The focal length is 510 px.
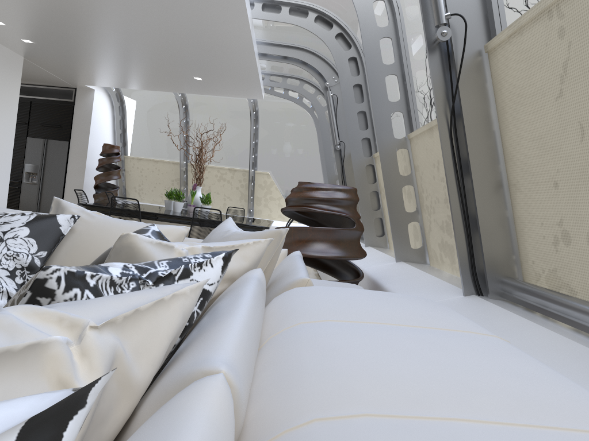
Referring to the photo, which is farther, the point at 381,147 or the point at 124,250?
the point at 381,147

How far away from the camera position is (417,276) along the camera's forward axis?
331cm

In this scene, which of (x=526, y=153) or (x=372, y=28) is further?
(x=372, y=28)

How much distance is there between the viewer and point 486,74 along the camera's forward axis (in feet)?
7.96

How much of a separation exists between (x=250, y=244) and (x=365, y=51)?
2.96 metres

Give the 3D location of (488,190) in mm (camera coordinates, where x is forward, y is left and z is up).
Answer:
(2441, -926, 142)

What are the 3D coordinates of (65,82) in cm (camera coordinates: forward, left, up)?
(990, 445, 268)

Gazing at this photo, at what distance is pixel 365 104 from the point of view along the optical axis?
5.57m

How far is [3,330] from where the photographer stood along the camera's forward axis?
1.71ft

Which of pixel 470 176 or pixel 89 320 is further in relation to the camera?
pixel 470 176

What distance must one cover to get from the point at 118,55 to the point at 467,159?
248 inches

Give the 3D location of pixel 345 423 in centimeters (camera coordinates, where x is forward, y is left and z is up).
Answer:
(53, -5, -21)

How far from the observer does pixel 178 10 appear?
5201mm

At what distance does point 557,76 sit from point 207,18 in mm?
4262

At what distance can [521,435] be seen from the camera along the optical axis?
1.71 feet

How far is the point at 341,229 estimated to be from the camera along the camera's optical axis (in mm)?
3175

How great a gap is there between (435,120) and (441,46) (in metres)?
0.81

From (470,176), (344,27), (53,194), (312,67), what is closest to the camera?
(470,176)

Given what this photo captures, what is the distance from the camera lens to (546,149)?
202 centimetres

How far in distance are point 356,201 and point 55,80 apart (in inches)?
337

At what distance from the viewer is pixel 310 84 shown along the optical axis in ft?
28.2

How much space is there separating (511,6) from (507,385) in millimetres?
2069

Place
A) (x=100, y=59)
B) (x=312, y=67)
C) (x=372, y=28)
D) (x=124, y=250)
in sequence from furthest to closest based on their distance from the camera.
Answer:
(x=100, y=59), (x=312, y=67), (x=372, y=28), (x=124, y=250)
